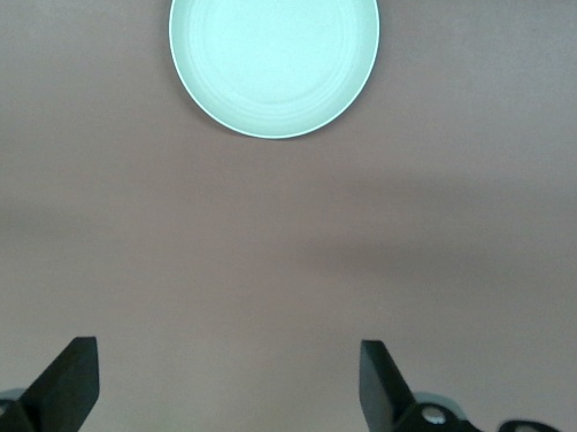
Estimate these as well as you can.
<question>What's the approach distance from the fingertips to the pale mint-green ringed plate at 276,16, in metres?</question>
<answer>0.35 m</answer>
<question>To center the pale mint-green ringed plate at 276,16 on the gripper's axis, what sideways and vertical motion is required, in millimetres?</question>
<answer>Right 29 mm, up 209 mm</answer>
